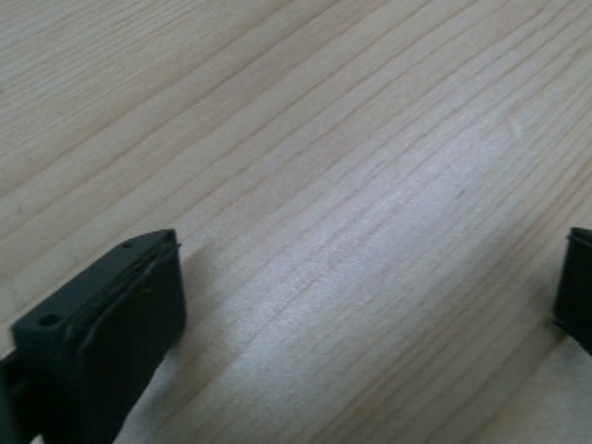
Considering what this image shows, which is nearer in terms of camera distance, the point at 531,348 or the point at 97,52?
the point at 531,348

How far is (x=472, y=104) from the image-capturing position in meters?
0.114

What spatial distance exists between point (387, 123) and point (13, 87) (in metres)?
0.114

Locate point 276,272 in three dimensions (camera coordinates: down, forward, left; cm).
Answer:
(1.3, 10.3, 0.5)

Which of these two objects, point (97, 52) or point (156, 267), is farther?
point (97, 52)

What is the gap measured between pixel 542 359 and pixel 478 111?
2.73 inches

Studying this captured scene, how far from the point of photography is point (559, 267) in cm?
9.7

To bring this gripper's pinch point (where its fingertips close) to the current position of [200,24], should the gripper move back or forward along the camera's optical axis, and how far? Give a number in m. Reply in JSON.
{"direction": "forward", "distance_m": 0.019}

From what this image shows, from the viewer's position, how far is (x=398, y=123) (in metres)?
0.114

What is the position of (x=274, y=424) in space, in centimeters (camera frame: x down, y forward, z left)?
(4.6, 9.1, 0.5)

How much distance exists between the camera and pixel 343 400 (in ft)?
0.300

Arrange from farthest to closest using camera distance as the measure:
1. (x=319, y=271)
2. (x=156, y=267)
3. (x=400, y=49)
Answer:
(x=400, y=49) → (x=319, y=271) → (x=156, y=267)

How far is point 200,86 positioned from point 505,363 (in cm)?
11.3

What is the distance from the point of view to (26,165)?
11.9 centimetres

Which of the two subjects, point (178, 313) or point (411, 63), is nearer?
point (178, 313)

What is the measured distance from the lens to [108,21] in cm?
13.5

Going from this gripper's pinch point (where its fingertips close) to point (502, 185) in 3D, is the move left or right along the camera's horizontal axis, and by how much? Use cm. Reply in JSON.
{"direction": "right", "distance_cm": 3.8}

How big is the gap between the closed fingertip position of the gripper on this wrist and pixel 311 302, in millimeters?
23

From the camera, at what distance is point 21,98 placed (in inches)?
5.00

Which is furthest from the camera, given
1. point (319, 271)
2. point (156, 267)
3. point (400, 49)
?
point (400, 49)

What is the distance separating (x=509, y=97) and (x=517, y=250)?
0.156 ft

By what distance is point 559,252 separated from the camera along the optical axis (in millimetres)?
98

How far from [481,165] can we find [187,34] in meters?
0.099

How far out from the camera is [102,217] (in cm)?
11.2

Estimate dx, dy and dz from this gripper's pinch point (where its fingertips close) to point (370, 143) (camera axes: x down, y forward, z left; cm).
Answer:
(-3.0, 0.1, -0.3)

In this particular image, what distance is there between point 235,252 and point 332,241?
0.082ft

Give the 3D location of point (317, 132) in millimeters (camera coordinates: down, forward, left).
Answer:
(-26, 115, -6)
